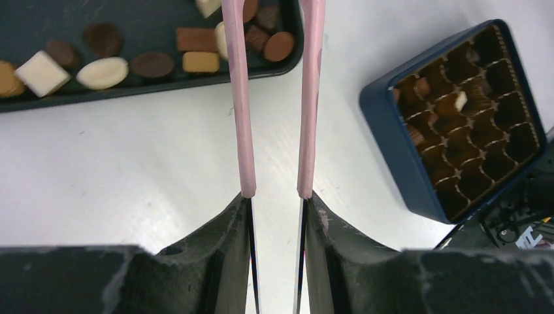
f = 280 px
range to the tray at [453, 170] - 33 centimeters
the tray at [453, 170] left-right relation to gripper - right
